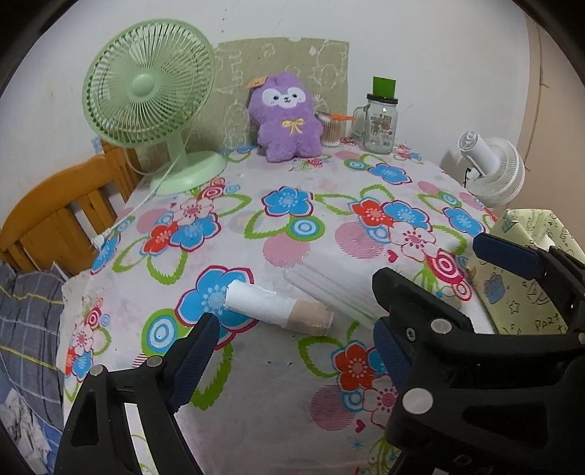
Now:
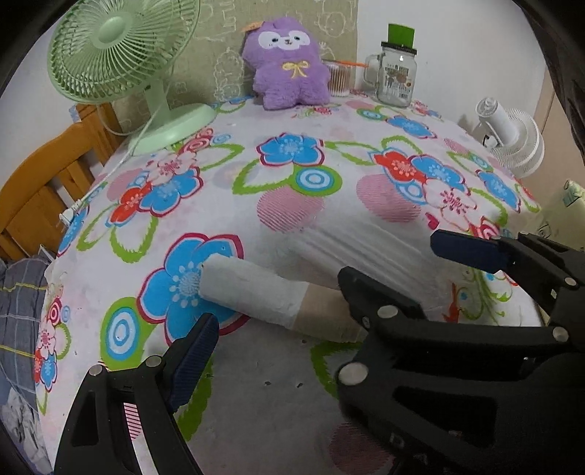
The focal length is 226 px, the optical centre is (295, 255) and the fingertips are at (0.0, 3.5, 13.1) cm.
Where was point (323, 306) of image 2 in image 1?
[308, 313]
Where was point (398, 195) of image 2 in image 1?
[367, 237]
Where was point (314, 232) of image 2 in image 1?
[302, 267]
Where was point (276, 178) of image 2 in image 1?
[277, 226]
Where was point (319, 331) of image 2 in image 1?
[305, 329]
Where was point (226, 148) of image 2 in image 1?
[237, 198]
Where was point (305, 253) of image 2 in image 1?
[296, 281]
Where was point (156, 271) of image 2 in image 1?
[189, 291]
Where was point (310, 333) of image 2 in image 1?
[298, 331]
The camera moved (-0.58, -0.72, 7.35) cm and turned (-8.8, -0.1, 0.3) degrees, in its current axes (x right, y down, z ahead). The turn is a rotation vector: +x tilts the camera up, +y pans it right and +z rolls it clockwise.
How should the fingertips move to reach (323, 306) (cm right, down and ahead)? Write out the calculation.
In image 1: (308, 313)
Lens distortion: small
With the camera's turn undone = (308, 313) rotated by (8.8, 0.1, -0.3) degrees = (308, 277)
Parallax in y = 277 - 306 = -29 px
Pixels from centre = 277 - 255 = 22 px
Depth = (focal length × move down - pixels from centre × move ahead) / parallax = (226 × (-0.72) - 22 × 7.35) / (-29) = (-162.72 - 161.7) / (-29) = -324.42 / (-29) = 11.2 cm
Right of the camera = (x - centre x) × depth / focal length = (323 - 295) × 11.2 / 226 = 1.4 cm
Down from the camera = (y - centre y) × depth / focal length = (306 - 255) × 11.2 / 226 = 2.5 cm
From the fingertips = (right, down, depth) - fingertips = (1.4, 2.5, 11.2) - (0.0, 3.5, 13.1) = (1.4, -1.0, -1.9) cm
Between the fingers? maybe
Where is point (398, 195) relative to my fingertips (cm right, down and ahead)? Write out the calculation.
In image 1: (367, 237)
Lens distortion: too large to triangulate
Depth by eye ≈ 18.4 cm
Right of the camera ≈ 9.4 cm
Down from the camera ≈ -5.5 cm
From the fingertips = (right, down, depth) - fingertips = (9.4, -5.5, 18.4) - (0.0, 3.5, 13.1) = (9.4, -9.0, 5.3) cm
Between the fingers? no
